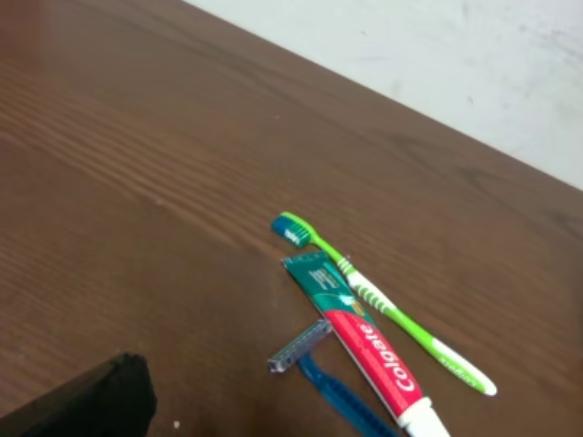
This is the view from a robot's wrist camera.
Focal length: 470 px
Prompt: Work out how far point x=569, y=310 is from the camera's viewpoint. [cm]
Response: Point x=569, y=310 lies at roughly 36.6 cm from the camera.

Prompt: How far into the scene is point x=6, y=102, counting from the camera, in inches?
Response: From the viewpoint of this photo, point x=6, y=102 is 14.6 in away.

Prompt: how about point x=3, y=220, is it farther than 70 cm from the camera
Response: No.

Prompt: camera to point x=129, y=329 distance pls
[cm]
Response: Along the camera's viewing axis, point x=129, y=329 is 25.9 cm out.

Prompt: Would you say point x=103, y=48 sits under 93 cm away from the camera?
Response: Yes.

